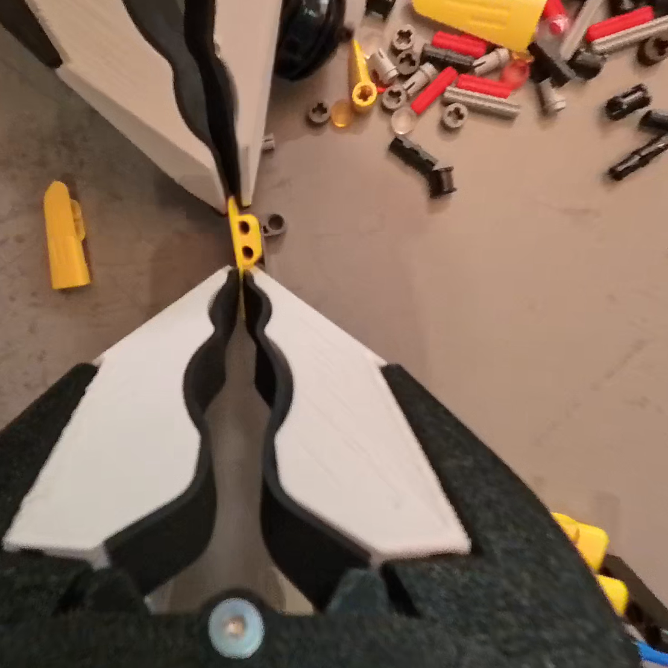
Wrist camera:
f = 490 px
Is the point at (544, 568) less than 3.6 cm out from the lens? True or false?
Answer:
false
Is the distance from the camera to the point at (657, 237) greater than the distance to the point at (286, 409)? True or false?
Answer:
true
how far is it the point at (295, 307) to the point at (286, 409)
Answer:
2.7 cm
